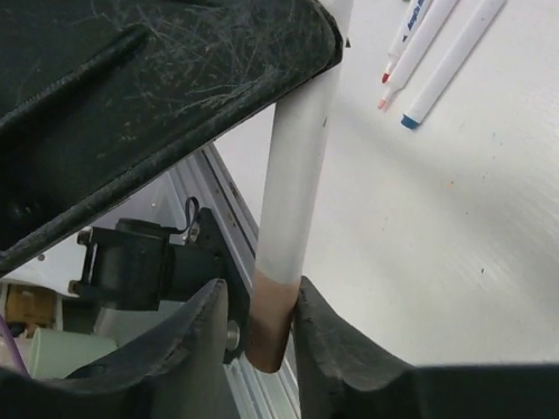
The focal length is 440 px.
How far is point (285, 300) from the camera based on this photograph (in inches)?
4.47

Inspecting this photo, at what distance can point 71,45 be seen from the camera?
0.296 feet

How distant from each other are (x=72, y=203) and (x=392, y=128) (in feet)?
0.875

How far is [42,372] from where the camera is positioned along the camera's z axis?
0.598 m

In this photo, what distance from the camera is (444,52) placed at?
0.299m

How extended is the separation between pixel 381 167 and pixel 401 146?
2.2cm

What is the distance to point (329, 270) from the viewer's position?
0.352 m

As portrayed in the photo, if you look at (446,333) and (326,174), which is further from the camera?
(326,174)

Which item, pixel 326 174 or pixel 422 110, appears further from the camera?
pixel 326 174

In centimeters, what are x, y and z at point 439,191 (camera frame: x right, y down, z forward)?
(10.1, -1.2, 27.9)

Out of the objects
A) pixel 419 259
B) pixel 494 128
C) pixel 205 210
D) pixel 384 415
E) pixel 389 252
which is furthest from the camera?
pixel 205 210

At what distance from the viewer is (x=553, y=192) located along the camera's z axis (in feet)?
0.726

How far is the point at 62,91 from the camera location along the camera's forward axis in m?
0.090

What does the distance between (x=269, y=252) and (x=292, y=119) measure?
0.033 metres

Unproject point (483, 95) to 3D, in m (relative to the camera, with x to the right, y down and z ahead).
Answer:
(0.121, -0.068, 0.267)

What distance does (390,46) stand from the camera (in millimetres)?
343

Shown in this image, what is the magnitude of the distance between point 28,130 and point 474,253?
0.231m

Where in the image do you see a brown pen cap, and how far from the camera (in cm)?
[268,322], 11.7 cm
